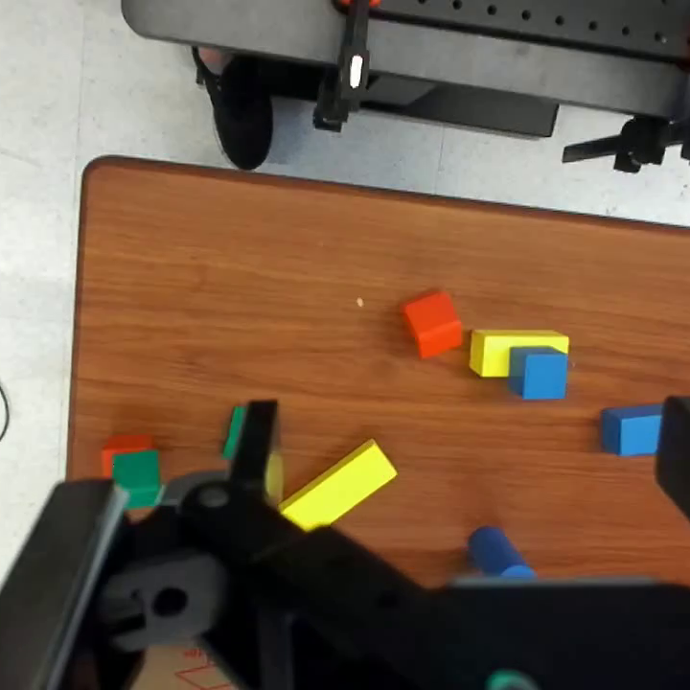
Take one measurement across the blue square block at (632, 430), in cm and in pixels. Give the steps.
True size: about 3.5 cm
Edges: (632, 407), (632, 455)
Apparent size = 455 - 407 = 48 px
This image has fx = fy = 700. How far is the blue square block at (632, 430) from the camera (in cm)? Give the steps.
Depth = focal length * true size / apparent size = 700 * 3.5 / 48 = 51.0 cm
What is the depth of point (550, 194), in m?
1.27
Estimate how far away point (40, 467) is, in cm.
125.7
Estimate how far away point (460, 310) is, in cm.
50.9
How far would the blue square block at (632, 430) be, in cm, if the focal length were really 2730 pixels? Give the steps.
Depth = focal length * true size / apparent size = 2730 * 3.5 / 48 = 199.1 cm
